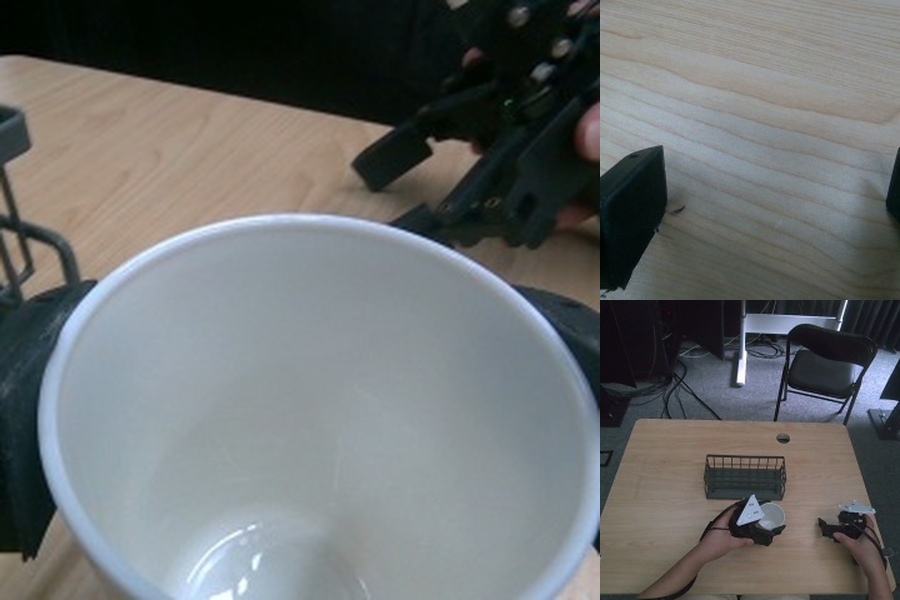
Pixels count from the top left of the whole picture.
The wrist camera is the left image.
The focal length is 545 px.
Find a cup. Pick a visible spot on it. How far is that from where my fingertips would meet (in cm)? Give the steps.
Where the fingertips would meet: pixel (293, 336), depth ≈ 11.4 cm
Cup: pixel (318, 363), depth ≈ 11.6 cm
Forward = object depth − fingertip depth = 11.6 − 11.4 = 0.2 cm
Right of the fingertips ≈ 0.6 cm
Down from the fingertips ≈ 0.6 cm
Straight-line distance = √(forward² + right² + down²) = √(0.2² + 0.6² + 0.6²) = 0.9 cm
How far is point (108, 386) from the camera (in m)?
0.088
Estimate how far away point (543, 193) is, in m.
0.211
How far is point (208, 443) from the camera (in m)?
0.121
